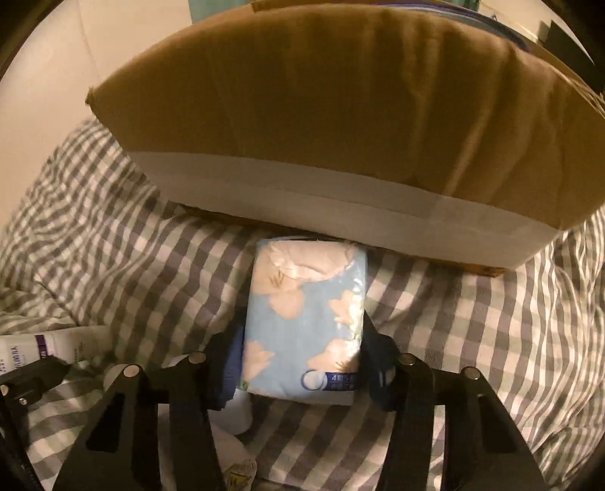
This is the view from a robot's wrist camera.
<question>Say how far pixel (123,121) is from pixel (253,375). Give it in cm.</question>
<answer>My estimate is 12.7 centimeters.</answer>
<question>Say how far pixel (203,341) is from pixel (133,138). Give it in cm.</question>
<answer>My estimate is 11.4 centimeters.</answer>
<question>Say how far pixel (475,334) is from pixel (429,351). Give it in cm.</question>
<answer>My estimate is 2.9 centimeters.</answer>
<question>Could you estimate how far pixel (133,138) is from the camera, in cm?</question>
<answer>It's 7.7 centimeters away.</answer>
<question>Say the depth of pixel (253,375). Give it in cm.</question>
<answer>About 8.9 centimeters from the camera.</answer>
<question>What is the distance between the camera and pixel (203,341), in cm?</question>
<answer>Pixel (203,341) sits about 11.9 centimeters away.</answer>
